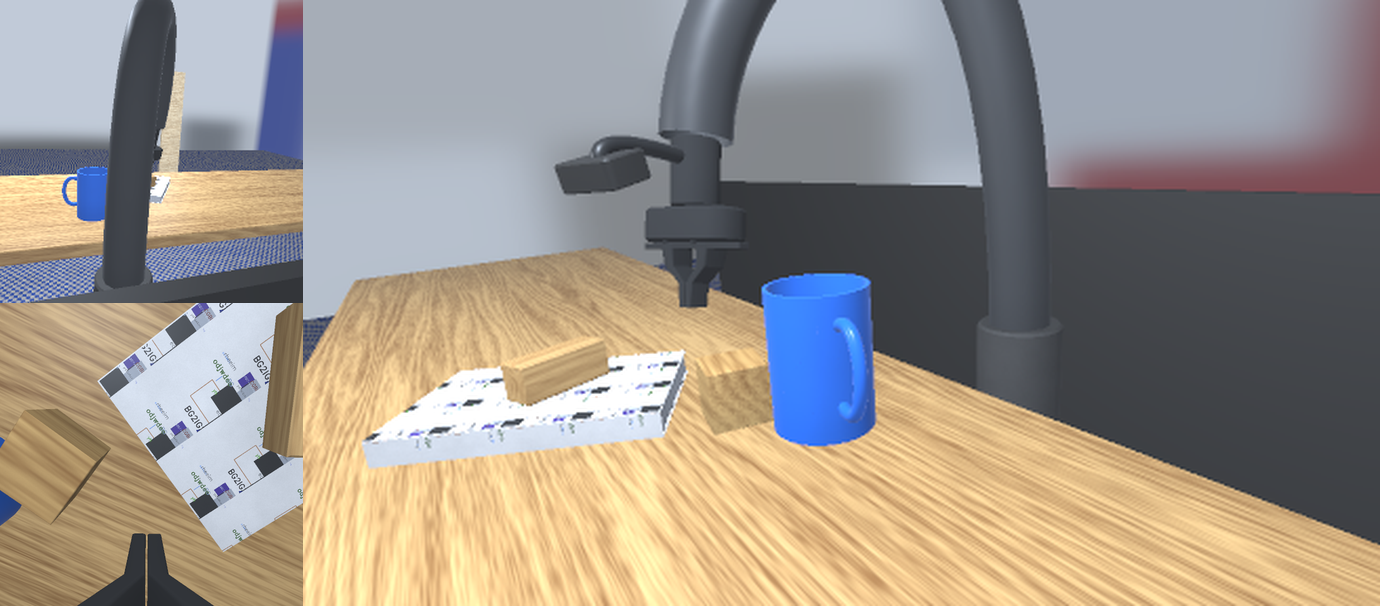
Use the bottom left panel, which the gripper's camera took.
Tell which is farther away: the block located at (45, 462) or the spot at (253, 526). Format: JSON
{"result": "spot at (253, 526)"}
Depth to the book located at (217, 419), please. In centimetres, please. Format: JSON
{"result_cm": 16.9}
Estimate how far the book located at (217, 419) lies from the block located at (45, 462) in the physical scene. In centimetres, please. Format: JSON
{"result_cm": 11.1}
